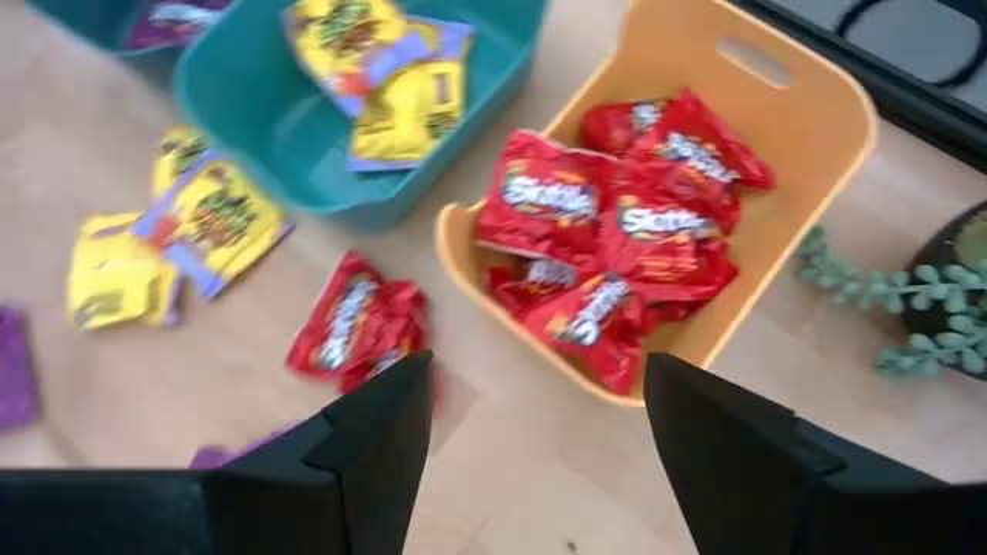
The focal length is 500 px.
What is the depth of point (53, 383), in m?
0.327
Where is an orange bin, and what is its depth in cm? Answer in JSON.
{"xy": [790, 100], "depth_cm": 27.3}
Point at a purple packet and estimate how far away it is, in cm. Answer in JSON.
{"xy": [19, 392], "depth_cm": 32.0}
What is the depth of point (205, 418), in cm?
31.4
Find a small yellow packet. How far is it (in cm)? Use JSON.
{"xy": [125, 282], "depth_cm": 32.6}
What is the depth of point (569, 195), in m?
0.277
